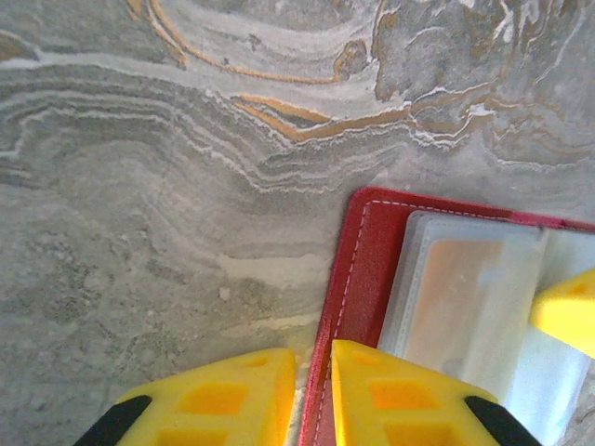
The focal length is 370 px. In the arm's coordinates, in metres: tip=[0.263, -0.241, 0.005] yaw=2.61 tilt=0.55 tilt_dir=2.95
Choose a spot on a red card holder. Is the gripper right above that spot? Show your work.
Red card holder: at (358, 280)
Spot straight below the gripper: (306, 360)
Gap right in the picture ≈ 0.014 m
Gap up in the picture ≈ 0.020 m
Picture right, in the arm's axes = (cos(yaw), sin(yaw)) = (cos(2.61), sin(2.61)) = (-0.862, 0.507)
Picture up, in the arm's axes = (-sin(yaw), cos(yaw)) = (-0.507, -0.862)
Move = gap right · picture right + gap up · picture up = 0.014 · (-0.862, 0.507) + 0.020 · (-0.507, -0.862) = (-0.022, -0.010) m
Goal = tip + move = (0.263, -0.241) + (-0.022, -0.010) = (0.241, -0.251) m
Distance to move = √((-0.022)² + (-0.010)²) = 0.024 m
Lined up (within 0.02 m)? 0.024 ≥ 0.02, so no
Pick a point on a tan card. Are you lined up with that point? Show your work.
Tan card: at (456, 297)
Spot straight below the gripper: (306, 360)
Gap right in the picture ≈ 0.047 m
Gap up in the picture ≈ 0.008 m
Picture right, in the arm's axes = (cos(yaw), sin(yaw)) = (cos(2.61), sin(2.61)) = (-0.862, 0.507)
Picture up, in the arm's axes = (-sin(yaw), cos(yaw)) = (-0.507, -0.862)
Move = gap right · picture right + gap up · picture up = 0.047 · (-0.862, 0.507) + 0.008 · (-0.507, -0.862) = (-0.045, 0.017) m
Goal = tip + move = (0.263, -0.241) + (-0.045, 0.017) = (0.218, -0.224) m
Distance to move = √((-0.045)² + 0.017²) = 0.048 m
Lined up (within 0.02 m)? 0.048 ≥ 0.02, so no
